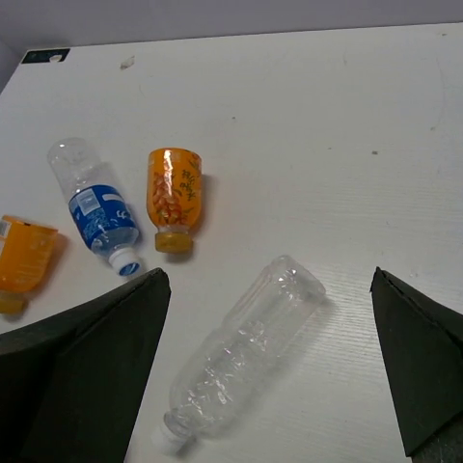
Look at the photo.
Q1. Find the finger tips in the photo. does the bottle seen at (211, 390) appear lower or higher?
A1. lower

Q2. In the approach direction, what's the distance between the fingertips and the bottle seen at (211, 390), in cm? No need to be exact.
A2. 4 cm

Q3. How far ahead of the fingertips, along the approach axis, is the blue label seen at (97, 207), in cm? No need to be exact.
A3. 23 cm

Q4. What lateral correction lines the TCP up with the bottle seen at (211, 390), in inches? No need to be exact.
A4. 3 in left

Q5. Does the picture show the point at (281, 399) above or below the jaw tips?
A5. below

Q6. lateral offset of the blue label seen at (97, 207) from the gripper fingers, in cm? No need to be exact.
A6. 22 cm left

